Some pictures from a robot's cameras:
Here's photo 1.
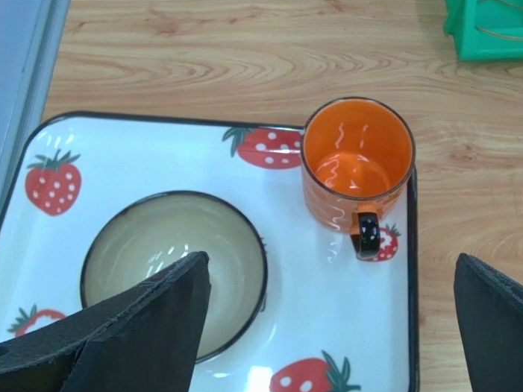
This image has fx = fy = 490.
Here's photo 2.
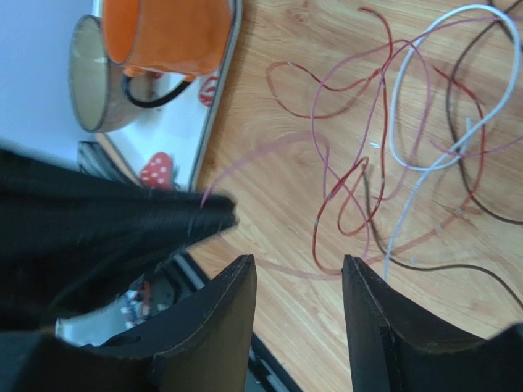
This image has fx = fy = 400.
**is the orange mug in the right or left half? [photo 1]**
Right

